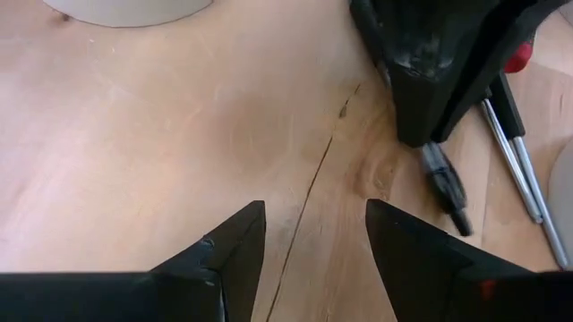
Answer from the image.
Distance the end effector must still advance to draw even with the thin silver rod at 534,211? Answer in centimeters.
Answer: about 1.9 centimeters
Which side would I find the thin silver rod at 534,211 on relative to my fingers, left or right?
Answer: right
